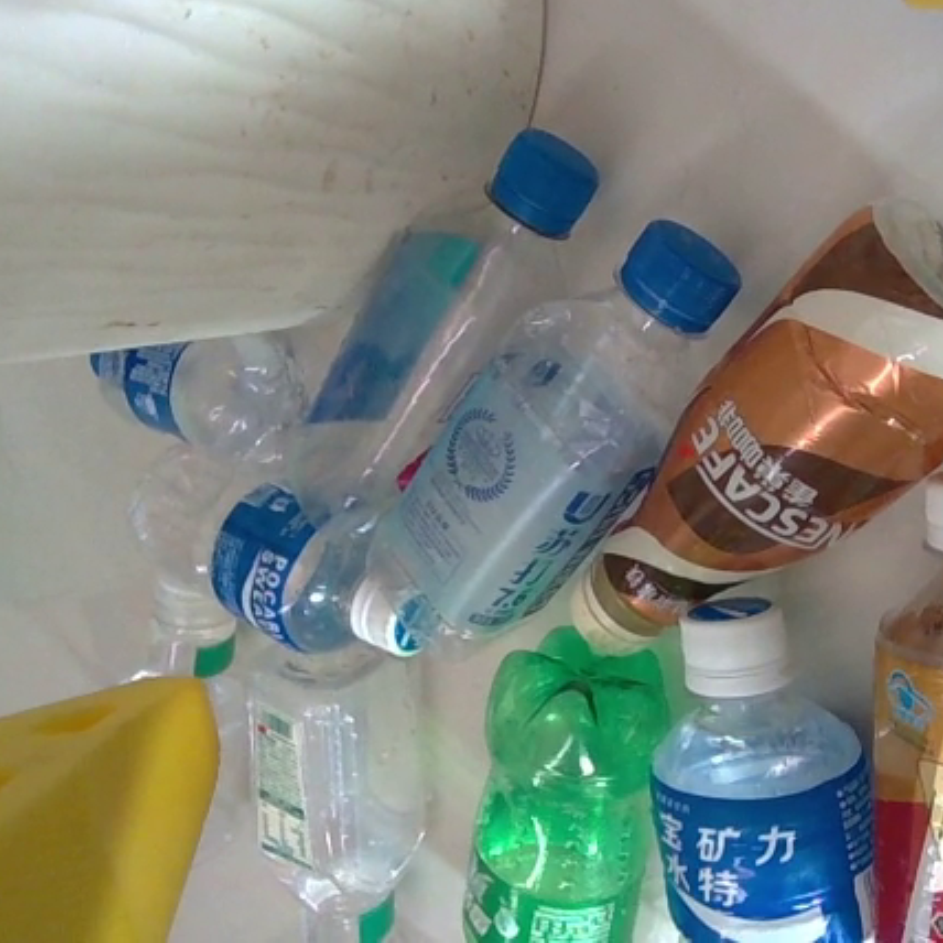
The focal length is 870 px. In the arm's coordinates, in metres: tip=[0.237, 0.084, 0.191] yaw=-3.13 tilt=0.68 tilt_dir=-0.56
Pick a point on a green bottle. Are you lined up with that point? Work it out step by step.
Green bottle: at (576, 721)
Going straight down, the gripper lands at: (924, 496)
Error right in the picture ≈ -0.097 m
Error up in the picture ≈ -0.082 m
Picture right, in the arm's axes = (cos(yaw), sin(yaw)) = (cos(-3.13), sin(-3.13)) = (-1.000, -0.012)
Picture up, in the arm's axes = (-sin(yaw), cos(yaw)) = (0.012, -1.000)
Move = error right × picture right + error up × picture up = -0.097 × (-1.000, -0.012) + (-0.082) × (0.012, -1.000) = (0.096, 0.083) m
New position = tip + move = (0.237, 0.084) + (0.096, 0.083) = (0.333, 0.167) m
Distance to move = √(0.096² + 0.083²) = 0.127 m
Lined up (within 0.02 m)? 0.127 ≥ 0.02, so no
